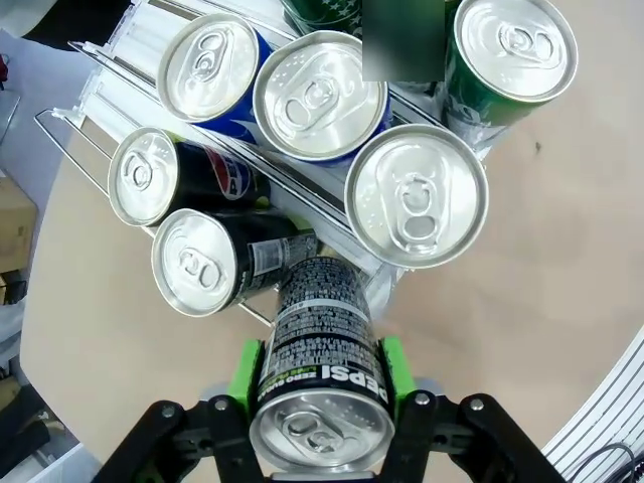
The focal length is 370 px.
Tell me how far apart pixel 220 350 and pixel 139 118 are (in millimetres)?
232

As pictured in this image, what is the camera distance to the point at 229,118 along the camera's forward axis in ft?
0.470

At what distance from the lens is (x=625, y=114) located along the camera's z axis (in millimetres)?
213

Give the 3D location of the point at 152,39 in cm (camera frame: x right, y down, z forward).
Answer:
(-16.7, -19.9, 28.6)

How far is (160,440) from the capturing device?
0.279 feet

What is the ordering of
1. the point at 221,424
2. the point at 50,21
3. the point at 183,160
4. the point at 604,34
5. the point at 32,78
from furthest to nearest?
1. the point at 32,78
2. the point at 50,21
3. the point at 604,34
4. the point at 183,160
5. the point at 221,424

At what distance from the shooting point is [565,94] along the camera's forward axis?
0.737 feet

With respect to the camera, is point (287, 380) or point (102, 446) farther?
point (102, 446)

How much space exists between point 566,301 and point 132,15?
19.25 inches

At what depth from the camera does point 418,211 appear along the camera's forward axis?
0.126m

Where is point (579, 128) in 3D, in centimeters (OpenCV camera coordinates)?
(20.2, -9.2, 22.6)

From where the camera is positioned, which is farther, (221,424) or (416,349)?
(416,349)

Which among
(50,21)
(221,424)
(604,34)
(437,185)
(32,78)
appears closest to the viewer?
(221,424)

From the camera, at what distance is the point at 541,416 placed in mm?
260

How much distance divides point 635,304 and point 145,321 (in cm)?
46.6

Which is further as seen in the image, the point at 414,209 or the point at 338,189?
the point at 338,189

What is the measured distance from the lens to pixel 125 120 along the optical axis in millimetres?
303

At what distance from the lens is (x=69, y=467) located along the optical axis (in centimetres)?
100.4

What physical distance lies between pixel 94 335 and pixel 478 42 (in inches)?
17.46

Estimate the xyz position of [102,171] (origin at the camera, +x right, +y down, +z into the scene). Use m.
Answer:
(-0.230, -0.076, 0.323)

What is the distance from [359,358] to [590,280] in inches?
9.35

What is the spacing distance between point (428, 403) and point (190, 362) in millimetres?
286

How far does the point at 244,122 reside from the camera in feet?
0.502
